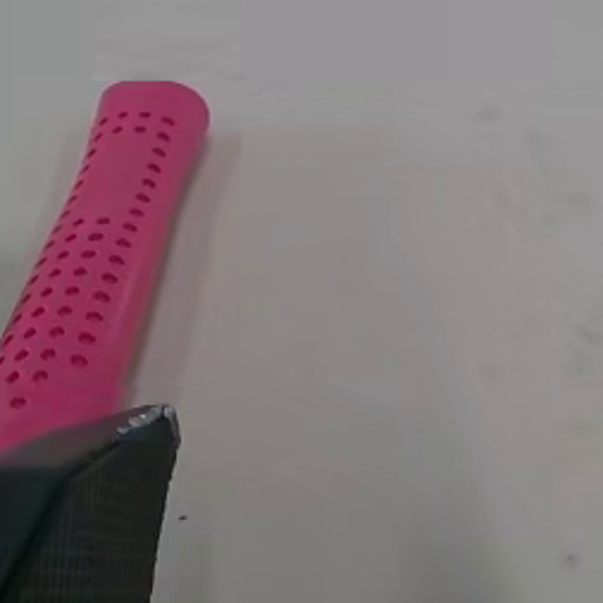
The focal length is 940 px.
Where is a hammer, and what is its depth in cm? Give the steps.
Position in the image: (91, 287)
Edge pixels: (37, 263), (151, 298)
Span in the image = sqrt((151 - 37)^2 + (298 - 263)^2) = 119 px
Real span ≈ 2.1 cm
Distance = focal length * real span / span in the image = 940 * 2.1 / 119 = 16.6 cm
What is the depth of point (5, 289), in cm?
18.2
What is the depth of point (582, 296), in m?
0.177
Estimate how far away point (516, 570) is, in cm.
13.9
